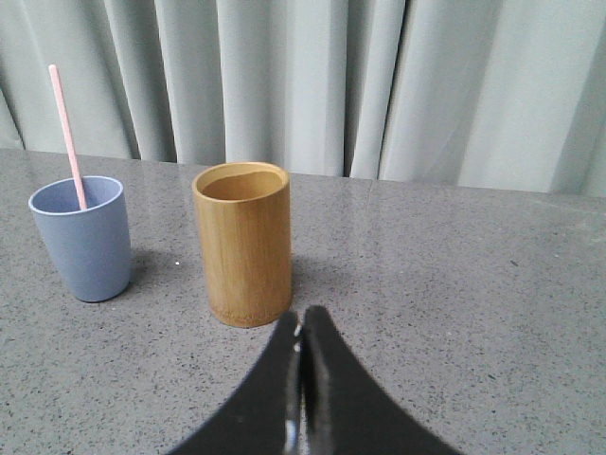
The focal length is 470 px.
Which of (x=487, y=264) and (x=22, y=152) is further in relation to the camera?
(x=22, y=152)

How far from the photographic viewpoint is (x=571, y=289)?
46.7cm

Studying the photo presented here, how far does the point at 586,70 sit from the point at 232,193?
46.0cm

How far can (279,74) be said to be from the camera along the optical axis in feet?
2.242

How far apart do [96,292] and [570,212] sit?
568 millimetres

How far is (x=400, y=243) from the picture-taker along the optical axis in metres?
0.543

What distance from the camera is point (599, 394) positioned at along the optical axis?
13.96 inches

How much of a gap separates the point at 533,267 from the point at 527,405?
192 mm

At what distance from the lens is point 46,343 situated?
404mm

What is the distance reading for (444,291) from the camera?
46.5cm

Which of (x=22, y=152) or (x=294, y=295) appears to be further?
(x=22, y=152)

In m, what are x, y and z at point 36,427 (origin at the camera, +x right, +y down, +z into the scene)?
(-0.187, 0.149, 0.333)

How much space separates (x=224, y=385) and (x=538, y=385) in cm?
24.2

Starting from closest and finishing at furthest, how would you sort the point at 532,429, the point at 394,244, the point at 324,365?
the point at 324,365, the point at 532,429, the point at 394,244

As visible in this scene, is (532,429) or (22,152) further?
(22,152)

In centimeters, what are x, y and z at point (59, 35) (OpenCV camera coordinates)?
(-35.0, -26.3, 68.3)

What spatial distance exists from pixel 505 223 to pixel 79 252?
47.8 cm

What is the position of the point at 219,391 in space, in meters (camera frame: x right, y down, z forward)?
(-0.062, 0.134, 0.358)

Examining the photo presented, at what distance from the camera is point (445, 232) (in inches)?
22.17

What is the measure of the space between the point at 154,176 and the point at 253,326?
374 millimetres

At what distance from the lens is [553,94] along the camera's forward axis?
0.599m

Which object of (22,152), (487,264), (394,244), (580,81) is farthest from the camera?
(22,152)

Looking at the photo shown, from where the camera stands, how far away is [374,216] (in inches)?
23.58
